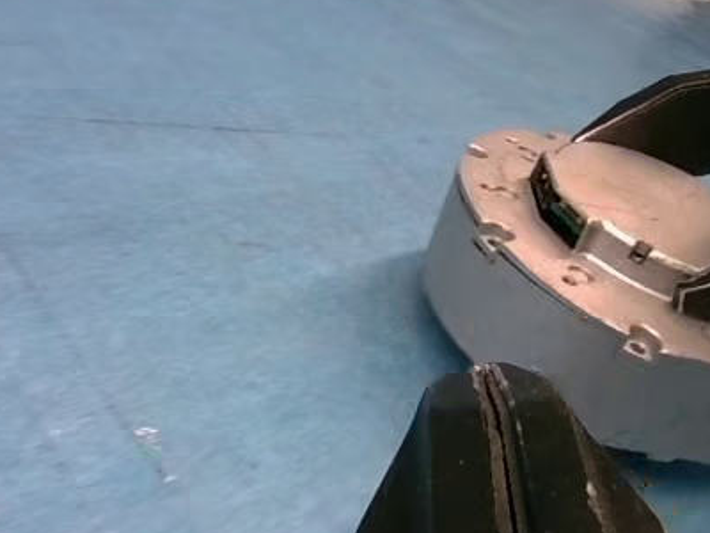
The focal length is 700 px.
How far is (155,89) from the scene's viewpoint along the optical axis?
21.6 centimetres

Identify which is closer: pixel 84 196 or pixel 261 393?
pixel 261 393

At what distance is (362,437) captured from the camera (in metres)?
0.130

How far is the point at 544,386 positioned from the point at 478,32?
0.346 metres

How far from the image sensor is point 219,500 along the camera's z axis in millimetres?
111

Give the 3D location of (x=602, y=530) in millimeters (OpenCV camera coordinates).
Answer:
(22, 24, 61)

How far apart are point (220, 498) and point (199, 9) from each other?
0.725 ft

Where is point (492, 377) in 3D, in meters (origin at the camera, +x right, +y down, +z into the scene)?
(0.018, 0.014, 0.089)

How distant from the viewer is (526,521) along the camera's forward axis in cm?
6.4

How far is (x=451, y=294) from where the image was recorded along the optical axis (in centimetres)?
14.7

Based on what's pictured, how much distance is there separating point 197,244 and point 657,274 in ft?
0.324

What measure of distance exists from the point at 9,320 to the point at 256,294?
4.7 centimetres

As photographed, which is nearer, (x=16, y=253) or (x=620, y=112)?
(x=16, y=253)

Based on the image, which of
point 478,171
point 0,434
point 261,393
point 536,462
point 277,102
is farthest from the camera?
point 277,102

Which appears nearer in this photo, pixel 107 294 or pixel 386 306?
pixel 107 294

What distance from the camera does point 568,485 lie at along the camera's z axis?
66 millimetres

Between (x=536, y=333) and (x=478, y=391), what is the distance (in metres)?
0.048

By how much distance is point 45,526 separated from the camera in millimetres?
100

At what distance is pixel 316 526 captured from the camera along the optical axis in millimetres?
112

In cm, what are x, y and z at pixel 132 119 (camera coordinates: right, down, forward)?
(-6.0, -4.0, 19.8)

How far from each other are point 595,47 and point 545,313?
397mm

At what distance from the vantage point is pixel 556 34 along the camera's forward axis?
0.455 metres

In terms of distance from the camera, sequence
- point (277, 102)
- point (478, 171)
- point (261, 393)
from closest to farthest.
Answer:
1. point (261, 393)
2. point (478, 171)
3. point (277, 102)
